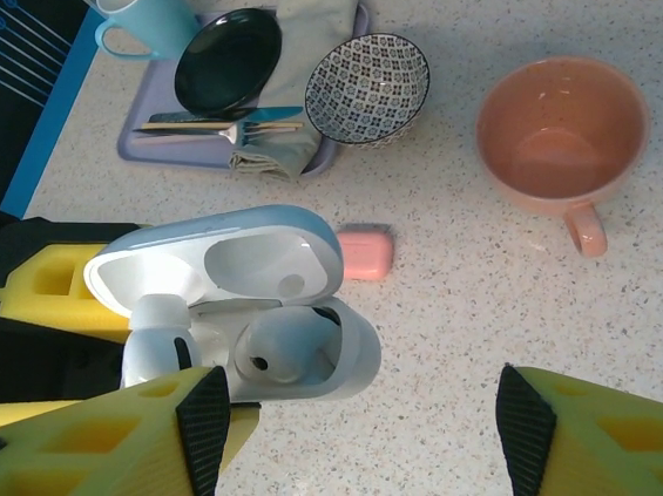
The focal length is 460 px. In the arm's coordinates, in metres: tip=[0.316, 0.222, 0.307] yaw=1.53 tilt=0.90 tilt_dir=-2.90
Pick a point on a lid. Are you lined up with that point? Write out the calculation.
Lid: at (274, 252)
Spot straight below the gripper: (379, 391)
Offset right in the image: about -0.017 m
Offset up in the image: about 0.028 m
Image right, in the arm's axes = (cos(yaw), sin(yaw)) = (cos(1.53), sin(1.53)) = (0.041, 0.999)
Image up, in the arm's axes = (-sin(yaw), cos(yaw)) = (-0.999, 0.041)
Move = offset right * image right + offset up * image up = -0.017 * (0.041, 0.999) + 0.028 * (-0.999, 0.041) = (-0.029, -0.016) m
New position = tip + move = (0.316, 0.222) + (-0.029, -0.016) = (0.287, 0.206) m
Length of the move = sqrt((-0.029)^2 + (-0.016)^2) = 0.033 m
Lined up (within 0.02 m)? 0.033 >= 0.02, so no
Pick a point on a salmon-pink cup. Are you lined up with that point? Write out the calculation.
Salmon-pink cup: at (562, 127)
Spot straight below the gripper: (379, 391)
Offset right in the image: about 0.087 m
Offset up in the image: about 0.218 m
Image right, in the arm's axes = (cos(yaw), sin(yaw)) = (cos(1.53), sin(1.53)) = (0.041, 0.999)
Image up, in the arm's axes = (-sin(yaw), cos(yaw)) = (-0.999, 0.041)
Move = offset right * image right + offset up * image up = 0.087 * (0.041, 0.999) + 0.218 * (-0.999, 0.041) = (-0.214, 0.096) m
New position = tip + move = (0.316, 0.222) + (-0.214, 0.096) = (0.102, 0.318) m
Length of the move = sqrt((-0.214)^2 + 0.096^2) = 0.235 m
Lined up (within 0.02 m)? 0.235 >= 0.02, so no
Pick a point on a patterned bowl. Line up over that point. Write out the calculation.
Patterned bowl: at (367, 90)
Spot straight below the gripper: (379, 391)
Offset right in the image: about -0.084 m
Offset up in the image: about 0.296 m
Image right, in the arm's axes = (cos(yaw), sin(yaw)) = (cos(1.53), sin(1.53)) = (0.041, 0.999)
Image up, in the arm's axes = (-sin(yaw), cos(yaw)) = (-0.999, 0.041)
Move = offset right * image right + offset up * image up = -0.084 * (0.041, 0.999) + 0.296 * (-0.999, 0.041) = (-0.299, -0.072) m
New position = tip + move = (0.316, 0.222) + (-0.299, -0.072) = (0.017, 0.150) m
Length of the move = sqrt((-0.299)^2 + (-0.072)^2) = 0.308 m
Lined up to begin with (within 0.02 m)? 0.308 >= 0.02, so no
